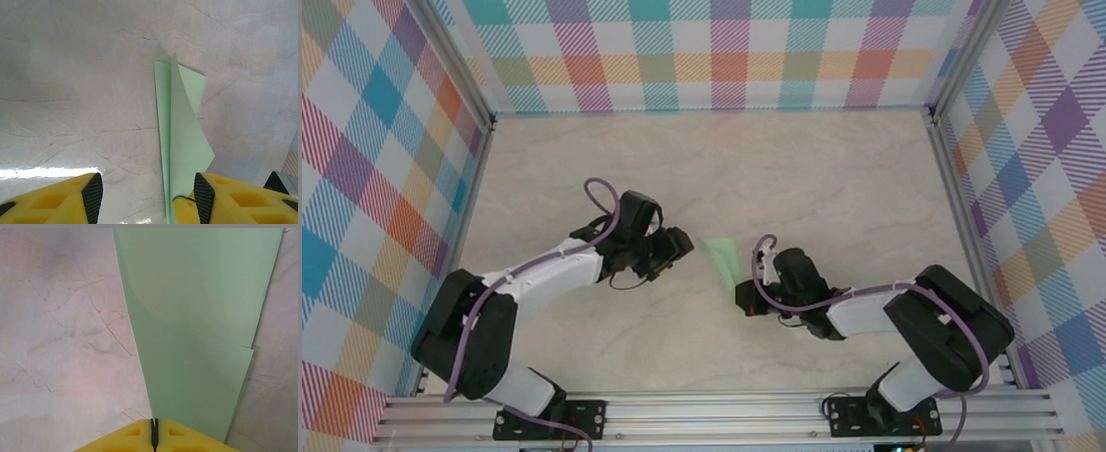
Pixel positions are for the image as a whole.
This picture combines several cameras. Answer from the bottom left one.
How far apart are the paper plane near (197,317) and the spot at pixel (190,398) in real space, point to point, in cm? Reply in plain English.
Between the paper plane near (197,317) and the spot at pixel (190,398), the distance is 3.8 cm.
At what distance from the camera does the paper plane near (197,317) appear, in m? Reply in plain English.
The distance from the camera to the paper plane near (197,317) is 0.114 m.
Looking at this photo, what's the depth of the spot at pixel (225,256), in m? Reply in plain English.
The spot at pixel (225,256) has a depth from the camera of 0.109 m.
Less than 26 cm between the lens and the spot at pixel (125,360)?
yes
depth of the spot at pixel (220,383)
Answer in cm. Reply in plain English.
Relative to the camera, the spot at pixel (220,383) sits at a depth of 10.1 cm.
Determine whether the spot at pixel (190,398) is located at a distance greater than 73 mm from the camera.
yes
